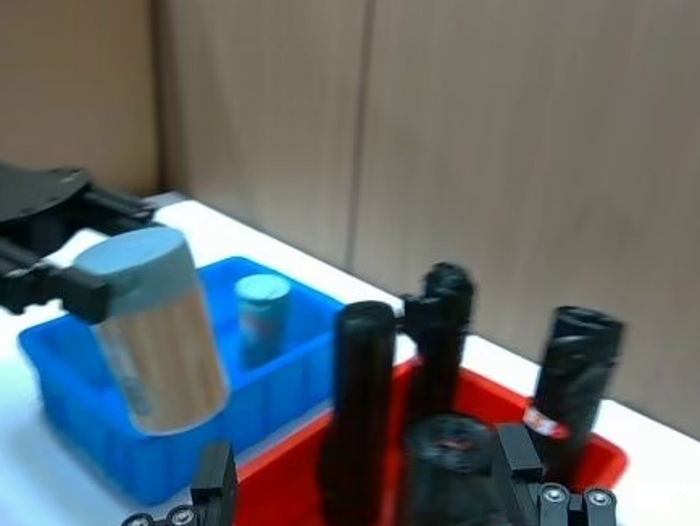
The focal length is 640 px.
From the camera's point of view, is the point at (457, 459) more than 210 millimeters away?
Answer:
yes
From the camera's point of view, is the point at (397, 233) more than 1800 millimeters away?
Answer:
no
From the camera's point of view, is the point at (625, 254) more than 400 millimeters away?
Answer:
yes
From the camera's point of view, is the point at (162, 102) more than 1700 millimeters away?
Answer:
no
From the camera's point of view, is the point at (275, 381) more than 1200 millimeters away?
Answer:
no
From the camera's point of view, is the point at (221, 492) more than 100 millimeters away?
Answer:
yes
